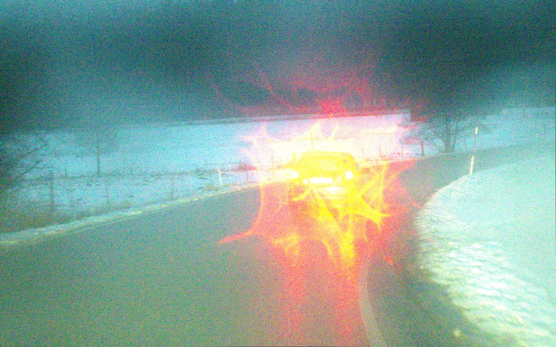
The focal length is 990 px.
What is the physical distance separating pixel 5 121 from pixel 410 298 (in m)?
14.7

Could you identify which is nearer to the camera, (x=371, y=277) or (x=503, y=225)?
(x=371, y=277)

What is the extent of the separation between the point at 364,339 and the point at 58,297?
12.3 feet

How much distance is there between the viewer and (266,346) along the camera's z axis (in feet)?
26.0

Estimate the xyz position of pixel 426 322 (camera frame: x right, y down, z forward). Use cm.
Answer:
(139, 140, 916)

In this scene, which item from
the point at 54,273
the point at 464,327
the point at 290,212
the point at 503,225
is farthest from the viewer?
the point at 290,212

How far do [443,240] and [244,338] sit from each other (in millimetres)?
10255

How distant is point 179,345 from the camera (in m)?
7.95

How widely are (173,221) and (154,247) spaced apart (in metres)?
4.66

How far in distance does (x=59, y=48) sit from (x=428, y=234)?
9732 mm

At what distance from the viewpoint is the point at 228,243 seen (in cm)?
1632

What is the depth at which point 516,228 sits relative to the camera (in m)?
19.5

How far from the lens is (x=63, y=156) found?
2618 cm

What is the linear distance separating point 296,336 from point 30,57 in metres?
16.8

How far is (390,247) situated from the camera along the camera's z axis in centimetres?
1668

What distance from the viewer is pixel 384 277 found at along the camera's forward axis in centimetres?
1252

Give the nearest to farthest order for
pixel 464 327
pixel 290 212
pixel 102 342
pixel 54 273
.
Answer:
pixel 102 342 < pixel 464 327 < pixel 54 273 < pixel 290 212

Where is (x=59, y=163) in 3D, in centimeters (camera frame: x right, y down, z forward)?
(-574, -17, 2630)

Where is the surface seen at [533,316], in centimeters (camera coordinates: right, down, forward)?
(245, 138, 943)

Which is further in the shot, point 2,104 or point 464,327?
point 2,104

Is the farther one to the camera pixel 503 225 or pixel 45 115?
pixel 45 115

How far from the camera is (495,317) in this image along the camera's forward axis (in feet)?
31.2

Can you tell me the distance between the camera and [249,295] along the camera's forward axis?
10.7m
